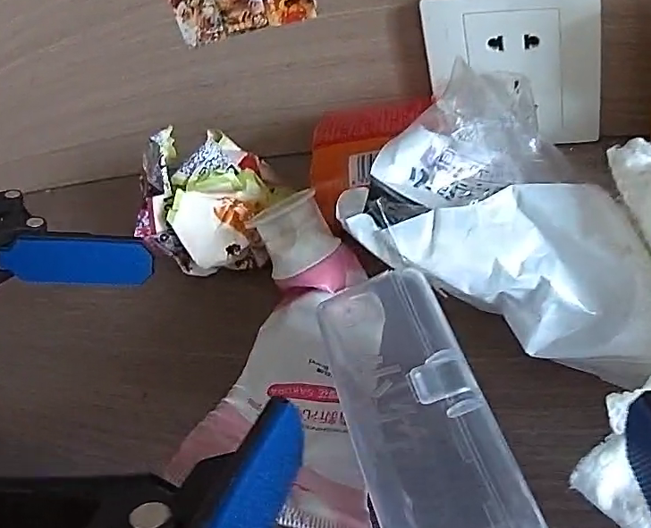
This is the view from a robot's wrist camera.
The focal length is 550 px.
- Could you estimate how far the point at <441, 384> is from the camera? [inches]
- 4.6 inches
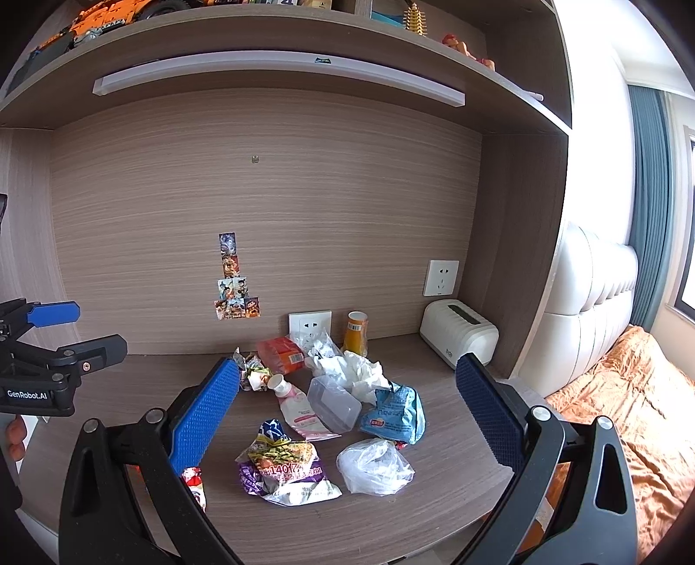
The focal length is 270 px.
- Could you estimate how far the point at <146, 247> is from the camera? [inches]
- 14.6 inches
